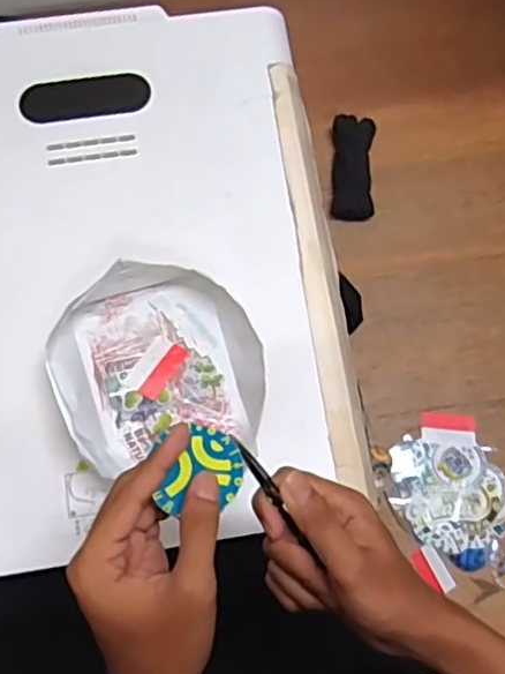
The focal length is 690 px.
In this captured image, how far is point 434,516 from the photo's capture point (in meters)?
0.723

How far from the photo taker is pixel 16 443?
577 mm

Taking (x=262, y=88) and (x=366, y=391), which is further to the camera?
(x=366, y=391)

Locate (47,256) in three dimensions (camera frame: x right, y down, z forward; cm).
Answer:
(-18.6, -7.2, 62.8)

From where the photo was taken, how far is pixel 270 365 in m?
0.601

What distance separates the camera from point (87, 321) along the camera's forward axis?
1.962 ft

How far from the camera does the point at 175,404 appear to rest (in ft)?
1.893

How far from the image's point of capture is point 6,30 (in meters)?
0.694

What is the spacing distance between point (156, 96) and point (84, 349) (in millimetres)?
258

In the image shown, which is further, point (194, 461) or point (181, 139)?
point (181, 139)

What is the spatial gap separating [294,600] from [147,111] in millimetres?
465

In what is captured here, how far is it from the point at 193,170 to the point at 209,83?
91 mm

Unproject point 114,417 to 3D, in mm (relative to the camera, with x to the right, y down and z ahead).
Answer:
(-115, 67, 572)

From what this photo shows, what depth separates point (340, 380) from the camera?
23.57 inches

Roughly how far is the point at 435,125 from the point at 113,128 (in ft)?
1.376

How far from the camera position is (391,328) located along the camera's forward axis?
0.787 m

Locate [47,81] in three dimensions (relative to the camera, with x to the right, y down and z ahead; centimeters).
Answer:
(-19.6, -24.4, 67.1)

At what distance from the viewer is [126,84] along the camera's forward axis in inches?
26.50

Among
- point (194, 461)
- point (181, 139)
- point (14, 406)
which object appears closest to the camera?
point (194, 461)

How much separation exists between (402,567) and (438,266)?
0.488m

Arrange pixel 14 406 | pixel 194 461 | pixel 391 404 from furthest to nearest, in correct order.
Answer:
1. pixel 391 404
2. pixel 14 406
3. pixel 194 461

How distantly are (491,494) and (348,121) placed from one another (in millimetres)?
457

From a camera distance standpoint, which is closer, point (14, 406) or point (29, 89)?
point (14, 406)
